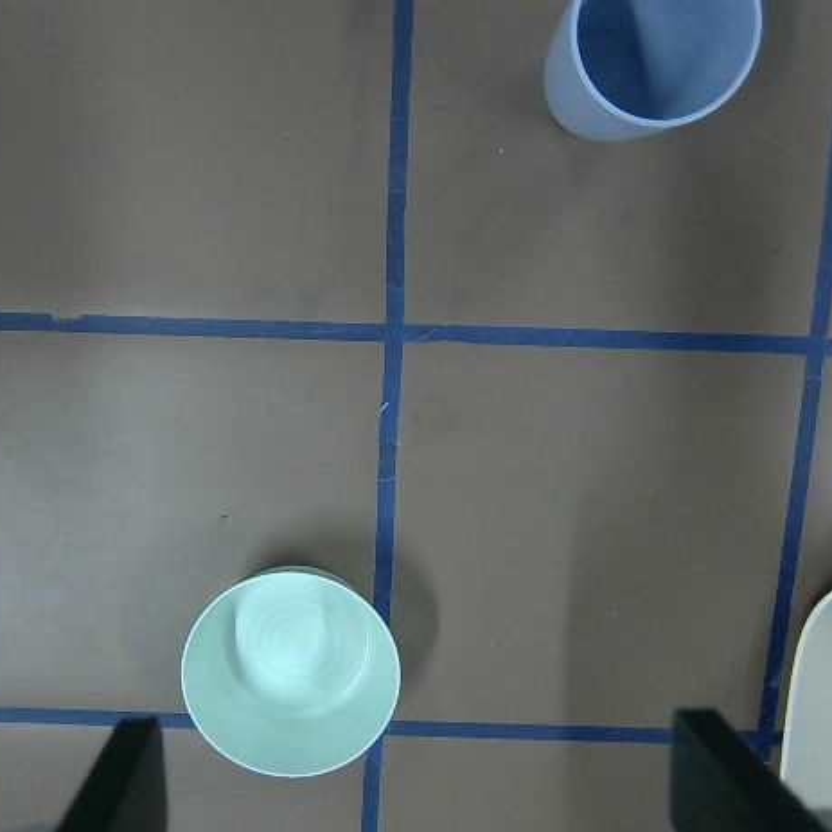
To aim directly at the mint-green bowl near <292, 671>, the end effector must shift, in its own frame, down.
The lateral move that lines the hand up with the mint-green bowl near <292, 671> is 4.9 cm to the left.
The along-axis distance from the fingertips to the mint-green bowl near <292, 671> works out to 32.3 cm.
